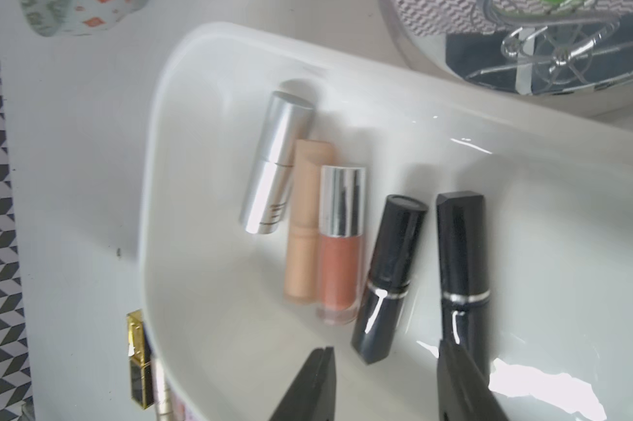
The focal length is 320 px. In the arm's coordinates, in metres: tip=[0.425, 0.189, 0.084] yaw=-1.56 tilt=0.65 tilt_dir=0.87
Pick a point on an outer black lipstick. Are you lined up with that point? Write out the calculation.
Outer black lipstick: at (460, 251)
Going straight down, the gripper lands at: (434, 299)
Offset right in the picture: about 0.011 m
Offset up in the picture: about 0.021 m
Picture right, in the arm's axes = (cos(yaw), sin(yaw)) = (cos(-1.56), sin(-1.56)) = (0.011, -1.000)
Picture up, in the arm's axes = (-sin(yaw), cos(yaw)) = (1.000, 0.011)
Move = offset right * picture right + offset up * picture up = 0.011 * (0.011, -1.000) + 0.021 * (1.000, 0.011) = (0.021, -0.011) m
Goal = tip + move = (0.425, 0.189) + (0.021, -0.011) = (0.446, 0.178) m
Length of the move = sqrt(0.021^2 + (-0.011)^2) = 0.024 m
Lined up (within 0.02 m)? 0.024 >= 0.02, so no
